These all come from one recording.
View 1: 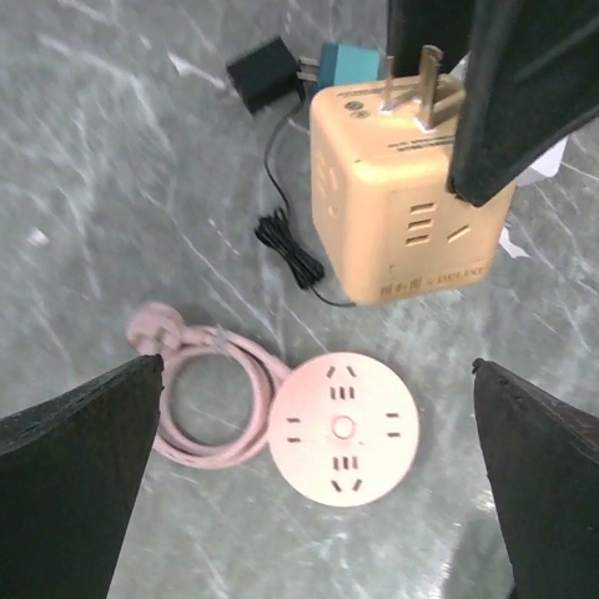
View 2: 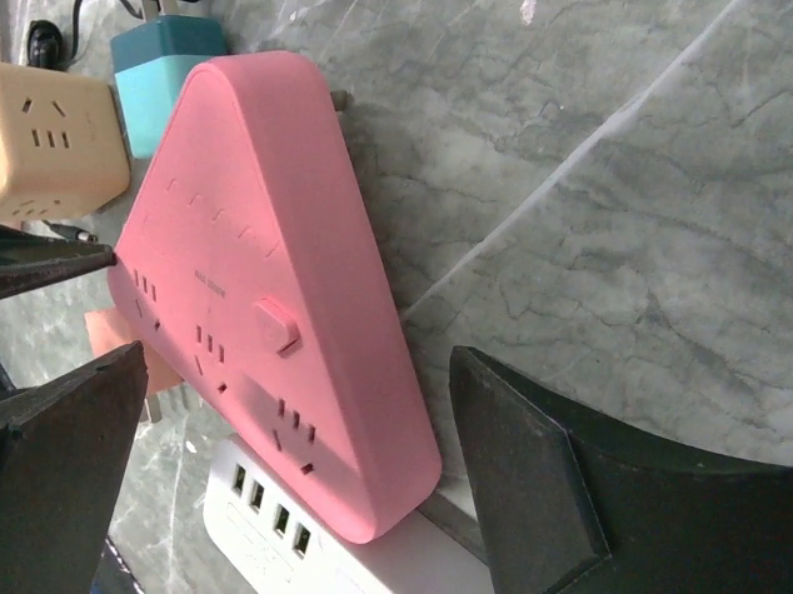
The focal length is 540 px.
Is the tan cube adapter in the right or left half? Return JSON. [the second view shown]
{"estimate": "left"}
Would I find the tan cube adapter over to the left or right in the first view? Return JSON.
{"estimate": "right"}
